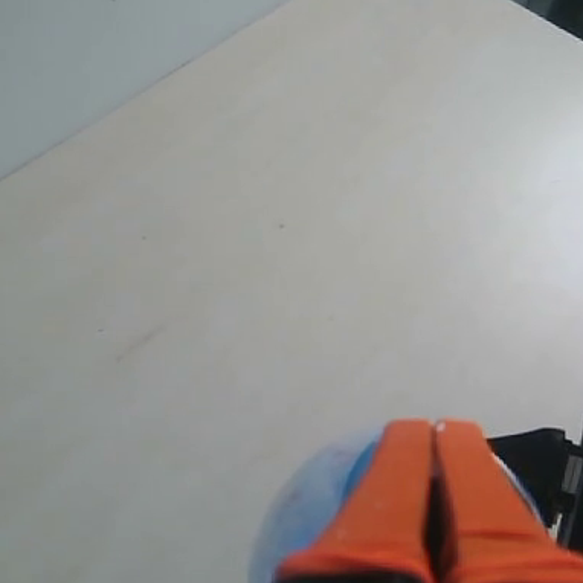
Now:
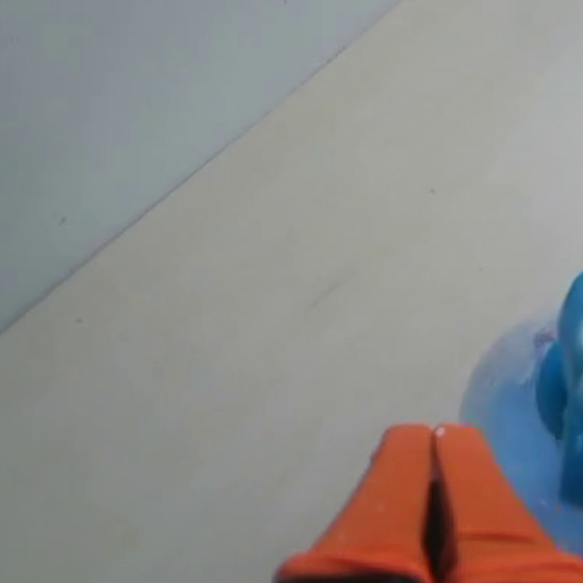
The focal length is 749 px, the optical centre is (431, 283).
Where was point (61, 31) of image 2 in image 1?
out of view
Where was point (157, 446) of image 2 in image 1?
out of view
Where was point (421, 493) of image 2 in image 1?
on the gripper
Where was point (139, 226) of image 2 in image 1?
out of view
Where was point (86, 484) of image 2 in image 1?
out of view
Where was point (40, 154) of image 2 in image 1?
out of view
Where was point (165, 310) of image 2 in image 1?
out of view
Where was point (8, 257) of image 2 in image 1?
out of view
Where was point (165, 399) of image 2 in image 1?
out of view
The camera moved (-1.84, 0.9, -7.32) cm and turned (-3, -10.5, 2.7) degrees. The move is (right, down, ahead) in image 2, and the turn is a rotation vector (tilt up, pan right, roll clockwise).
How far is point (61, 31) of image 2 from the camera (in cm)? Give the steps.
Same point in image 1: out of view, so can't triangulate
Estimated depth ≈ 39.3 cm
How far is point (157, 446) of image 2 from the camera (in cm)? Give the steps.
Same point in image 1: out of view, so can't triangulate
Estimated depth ≈ 44.5 cm
